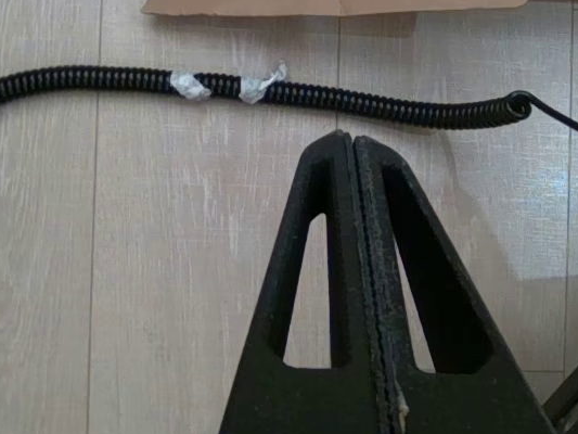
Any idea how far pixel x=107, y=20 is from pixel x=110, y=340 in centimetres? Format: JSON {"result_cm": 27.8}
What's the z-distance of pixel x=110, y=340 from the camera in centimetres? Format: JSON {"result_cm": 61.7}
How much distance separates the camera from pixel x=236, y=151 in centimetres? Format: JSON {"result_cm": 61.2}
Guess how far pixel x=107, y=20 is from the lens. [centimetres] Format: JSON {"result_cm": 60.3}
